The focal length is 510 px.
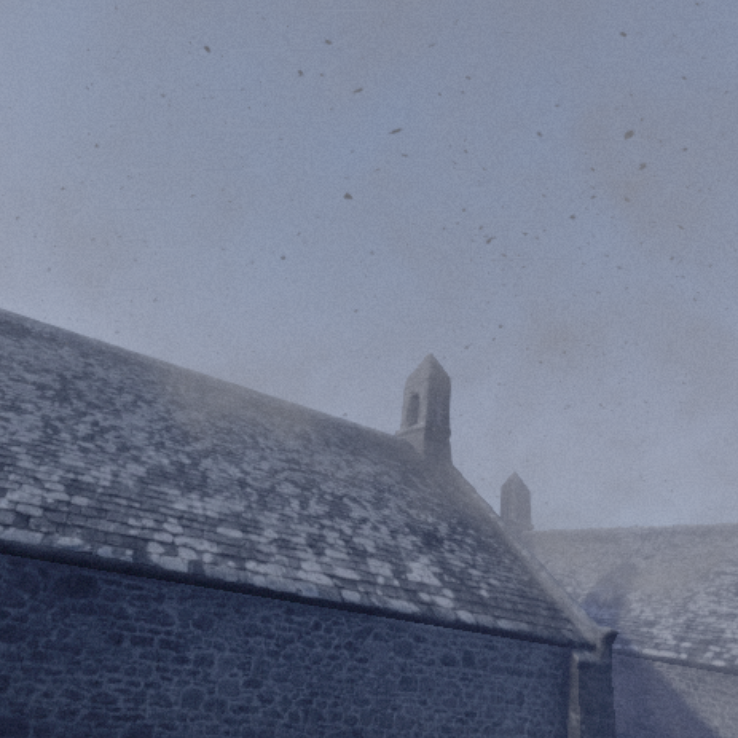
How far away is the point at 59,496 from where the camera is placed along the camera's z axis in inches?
341

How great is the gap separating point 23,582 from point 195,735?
12.5 feet

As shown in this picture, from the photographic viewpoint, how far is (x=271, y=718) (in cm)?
886

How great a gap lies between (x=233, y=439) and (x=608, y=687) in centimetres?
1119

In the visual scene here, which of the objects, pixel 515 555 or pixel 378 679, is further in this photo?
pixel 515 555

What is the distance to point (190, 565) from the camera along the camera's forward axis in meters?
8.83

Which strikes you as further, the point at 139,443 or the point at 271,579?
the point at 139,443

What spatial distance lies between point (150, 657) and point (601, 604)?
2273 centimetres

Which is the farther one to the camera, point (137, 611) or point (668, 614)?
point (668, 614)

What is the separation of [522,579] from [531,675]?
9.11 ft

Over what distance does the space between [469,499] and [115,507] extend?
40.4 feet

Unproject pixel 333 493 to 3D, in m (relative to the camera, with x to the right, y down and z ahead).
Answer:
(-1.02, 3.43, 13.80)

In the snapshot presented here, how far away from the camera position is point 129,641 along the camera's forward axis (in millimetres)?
7976

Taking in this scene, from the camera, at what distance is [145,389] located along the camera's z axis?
552 inches

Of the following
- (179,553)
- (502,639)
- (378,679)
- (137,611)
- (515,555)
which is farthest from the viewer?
(515,555)

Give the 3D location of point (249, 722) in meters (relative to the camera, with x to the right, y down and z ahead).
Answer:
(-2.12, 6.22, 8.63)

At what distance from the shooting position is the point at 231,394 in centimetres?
1664

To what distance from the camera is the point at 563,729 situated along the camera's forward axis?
1236 centimetres

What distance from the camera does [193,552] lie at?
917 centimetres

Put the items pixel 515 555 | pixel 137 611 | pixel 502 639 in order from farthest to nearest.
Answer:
pixel 515 555
pixel 502 639
pixel 137 611

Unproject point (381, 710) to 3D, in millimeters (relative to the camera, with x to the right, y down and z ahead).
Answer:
(204, 6771, 10043)

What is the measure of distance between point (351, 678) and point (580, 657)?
6292mm

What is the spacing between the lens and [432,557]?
13.4 meters
